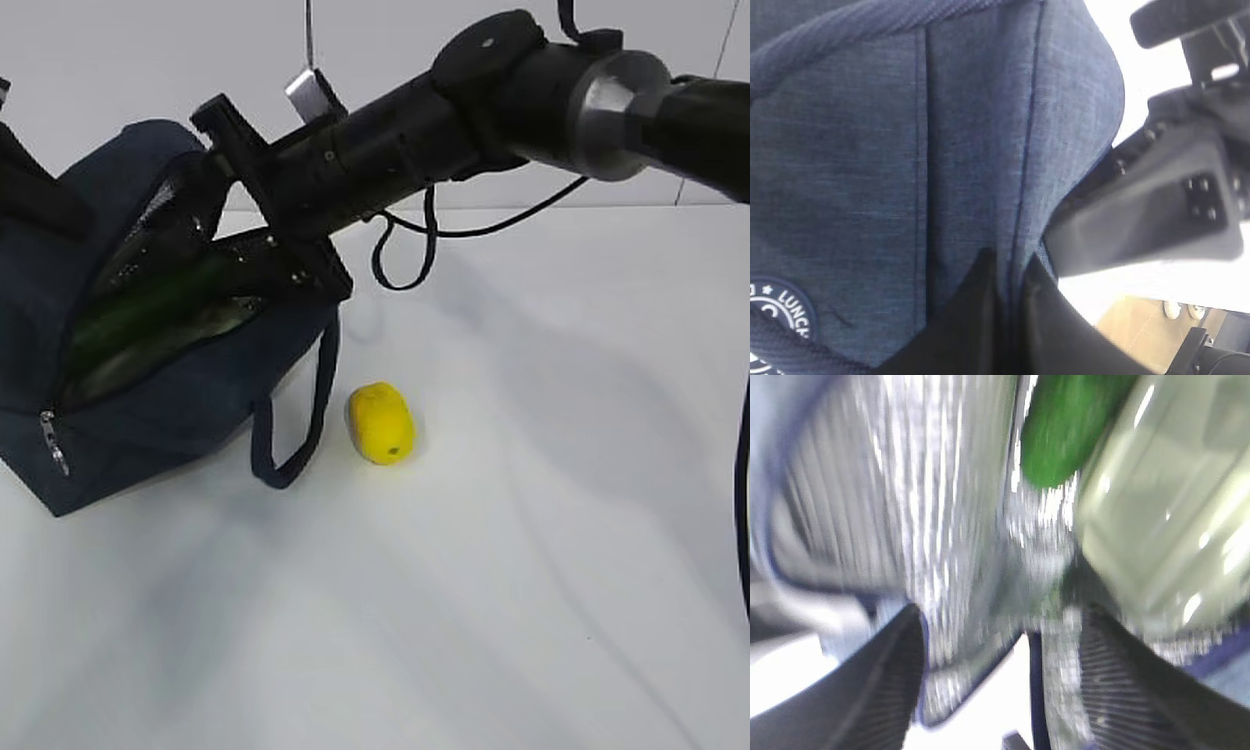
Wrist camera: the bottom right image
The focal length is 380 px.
### what is distance of the point at 1140,696 to the camera
I need it in cm. A rough figure will do.
7

### Depth estimate for the point at 883,692, please. I need it in cm. A rough figure will do.
8

### How far away does the point at 1160,666 sit from the point where this was shot? I need it in cm. A rough figure will do.
8

### How far does the point at 784,722 lie from the point of view of this shot? I need it in cm. A rough figure will do.
6

### What distance separates the point at 1147,675 from the camera? I need it in cm. A rough figure will do.
8

### Give me the range from the camera to the point at 872,678. I need it in cm. A rough figure will do.
8

### How far does the point at 831,685 lie from the point of view of this shot? I need it in cm. A rough figure will do.
8

